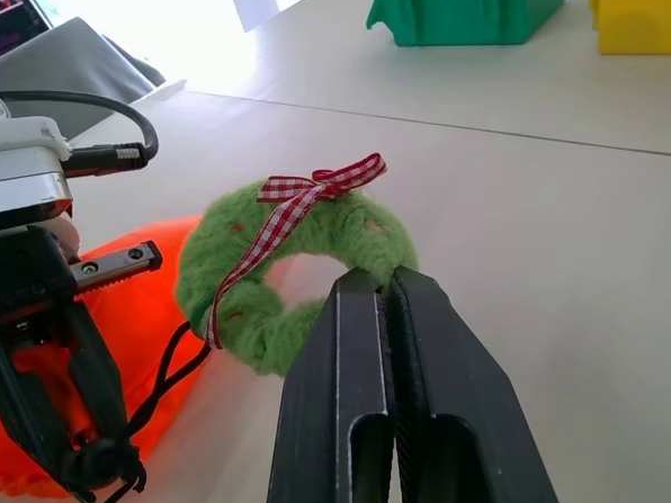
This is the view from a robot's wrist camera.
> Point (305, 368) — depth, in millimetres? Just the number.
66
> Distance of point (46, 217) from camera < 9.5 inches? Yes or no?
Yes
